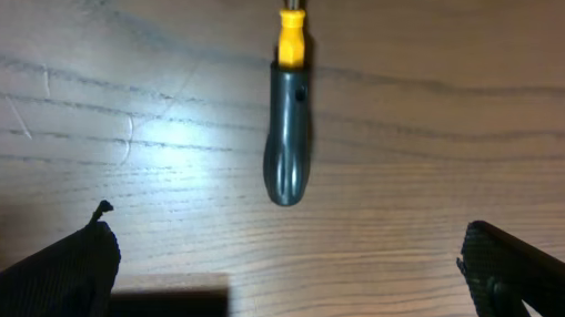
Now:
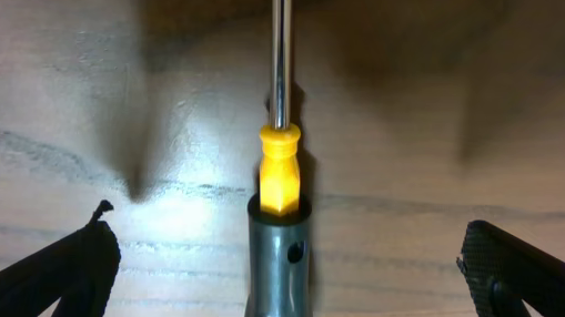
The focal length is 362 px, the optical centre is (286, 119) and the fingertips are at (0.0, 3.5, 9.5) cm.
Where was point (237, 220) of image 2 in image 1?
[260, 83]
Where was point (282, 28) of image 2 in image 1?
out of view
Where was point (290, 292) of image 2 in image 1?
[296, 123]
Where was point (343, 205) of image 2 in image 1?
[332, 76]
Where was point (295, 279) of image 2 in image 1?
[299, 114]
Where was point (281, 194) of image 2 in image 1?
[292, 51]
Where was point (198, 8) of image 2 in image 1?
out of view
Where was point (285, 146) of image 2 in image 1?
[296, 19]
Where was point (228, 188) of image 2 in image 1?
[256, 58]
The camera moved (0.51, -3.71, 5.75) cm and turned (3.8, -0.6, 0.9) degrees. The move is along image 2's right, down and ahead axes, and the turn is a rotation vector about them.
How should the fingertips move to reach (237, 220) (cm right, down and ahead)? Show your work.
In image 1: (260, 83)
Lens distortion: small
Corrected for the turn = (260, 83) rotated by (-3.8, 0.6, -0.9) degrees = (264, 108)
Shift in y = 108 - 220 = -112 px
Pixels from centre = 108 - 119 = -11 px
Depth = (focal length * move down - pixels from centre * move ahead) / shift = (362 * (-3.71) - (-11) * 5.75) / (-112) = (-1343.02 - (-63.25)) / (-112) = -1279.77 / (-112) = 11.4 cm
Right of the camera = (x - centre x) * depth / focal length = (237 - 286) * 11.4 / 362 = -1.5 cm
Down from the camera = (y - centre y) * depth / focal length = (220 - 119) * 11.4 / 362 = 3.2 cm
Offset = (right, down, depth) - fingertips = (-1.5, 3.2, 11.4) - (0.0, 3.5, 9.5) = (-1.5, -0.3, 1.9) cm
Would the fingertips close on that exact spot? no
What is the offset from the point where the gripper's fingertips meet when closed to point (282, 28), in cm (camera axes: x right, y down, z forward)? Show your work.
In image 1: out of view, so can't triangulate
Depth by eye ~ 8.8 cm
Right of the camera = (x - centre x) * depth / focal length = (282 - 286) * 8.8 / 362 = -0.1 cm
Down from the camera = (y - centre y) * depth / focal length = (28 - 119) * 8.8 / 362 = -2.2 cm
Offset = (right, down, depth) - fingertips = (-0.1, -2.2, 8.8) - (0.0, 3.5, 9.5) = (-0.1, -5.7, -0.7) cm
Would the fingertips close on that exact spot? no
